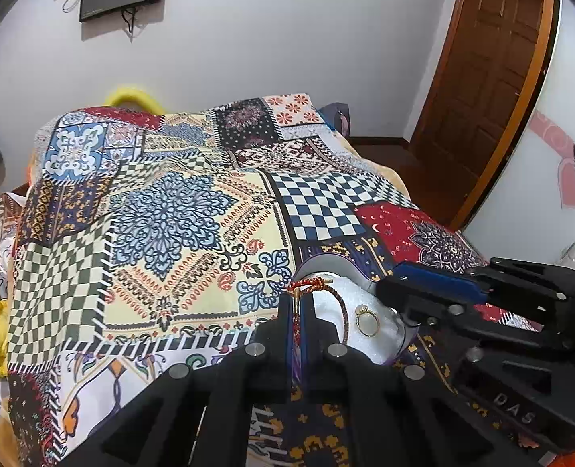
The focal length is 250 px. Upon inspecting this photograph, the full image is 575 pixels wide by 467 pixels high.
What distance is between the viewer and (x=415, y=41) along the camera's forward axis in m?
1.19

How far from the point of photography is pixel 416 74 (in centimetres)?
143.1

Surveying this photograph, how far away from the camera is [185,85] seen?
3.237ft

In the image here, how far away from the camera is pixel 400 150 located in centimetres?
187.8

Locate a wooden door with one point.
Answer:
(486, 81)

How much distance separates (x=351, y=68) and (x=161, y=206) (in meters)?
1.53

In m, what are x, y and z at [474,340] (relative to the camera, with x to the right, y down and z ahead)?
(0.070, 0.040, 0.066)

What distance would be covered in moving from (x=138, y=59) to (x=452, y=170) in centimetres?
208.9

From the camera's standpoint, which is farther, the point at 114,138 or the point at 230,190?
the point at 114,138

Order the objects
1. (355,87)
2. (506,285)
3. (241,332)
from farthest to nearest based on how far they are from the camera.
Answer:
(355,87)
(241,332)
(506,285)

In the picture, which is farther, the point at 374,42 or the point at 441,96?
the point at 441,96

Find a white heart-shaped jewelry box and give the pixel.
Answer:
(381, 338)

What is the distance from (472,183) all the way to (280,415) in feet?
6.07

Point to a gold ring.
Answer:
[368,322]

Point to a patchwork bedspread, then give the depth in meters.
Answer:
(169, 221), 0.215 meters

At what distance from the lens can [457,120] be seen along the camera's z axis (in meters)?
1.34

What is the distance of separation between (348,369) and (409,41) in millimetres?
1985

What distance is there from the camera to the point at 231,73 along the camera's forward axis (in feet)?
3.42

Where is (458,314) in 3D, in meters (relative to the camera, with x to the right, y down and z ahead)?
(0.072, 0.034, 0.081)

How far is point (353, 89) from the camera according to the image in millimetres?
1382

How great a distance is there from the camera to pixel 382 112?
1.62 metres
